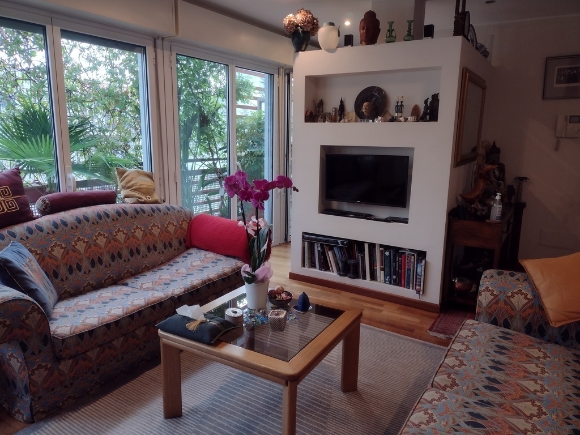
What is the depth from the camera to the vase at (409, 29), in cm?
345.2
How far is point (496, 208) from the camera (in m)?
3.36
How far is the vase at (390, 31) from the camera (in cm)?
352.5
